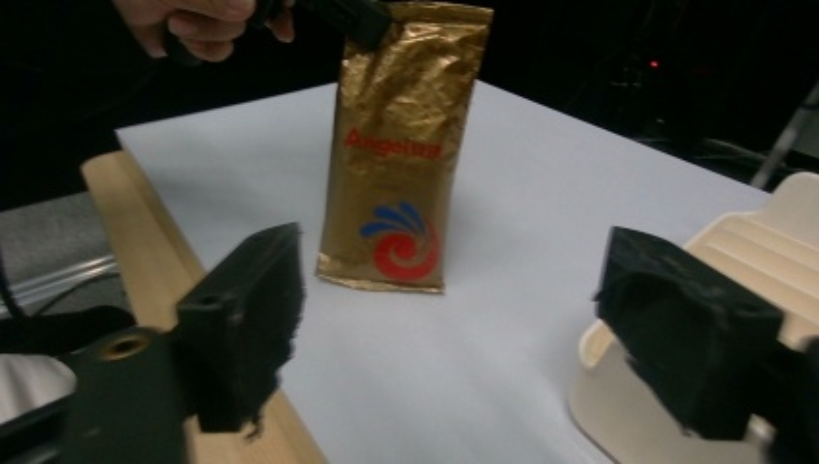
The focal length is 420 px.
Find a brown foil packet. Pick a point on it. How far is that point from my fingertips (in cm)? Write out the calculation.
Where the fingertips would meet: pixel (442, 256), depth ~ 11.2 cm
Brown foil packet: pixel (408, 82), depth ~ 26.3 cm
Forward = object depth - fingertip depth = 26.3 - 11.2 = 15.1 cm
Right of the fingertips ~ -0.9 cm
Down from the fingertips ~ -10.0 cm
Straight-line distance = sqrt(forward**2 + right**2 + down**2) = sqrt(15.1**2 + (-0.9)**2 + (-10.0)**2) = 18.1 cm
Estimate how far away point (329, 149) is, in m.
0.48
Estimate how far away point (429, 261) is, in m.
0.30
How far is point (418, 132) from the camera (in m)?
0.27
